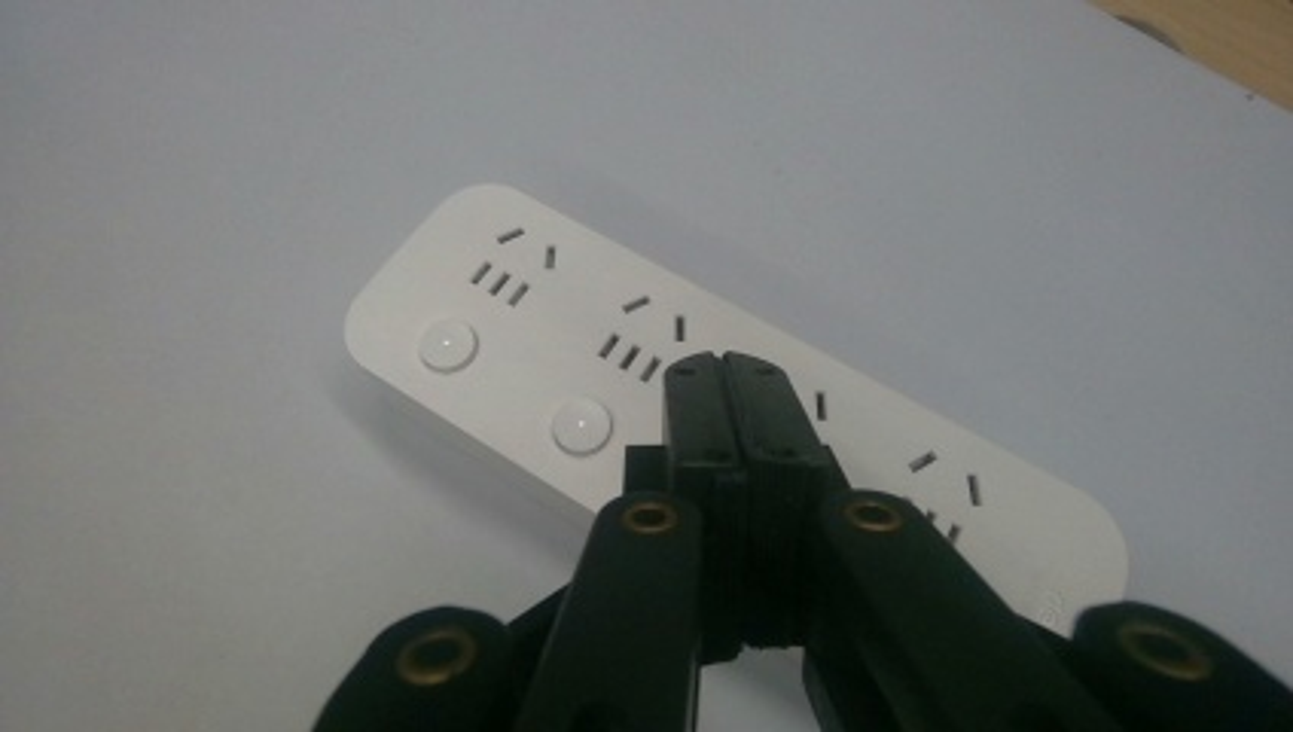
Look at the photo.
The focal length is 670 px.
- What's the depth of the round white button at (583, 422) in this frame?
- 16.3 centimetres
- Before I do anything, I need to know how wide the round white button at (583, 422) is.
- 1.4 centimetres
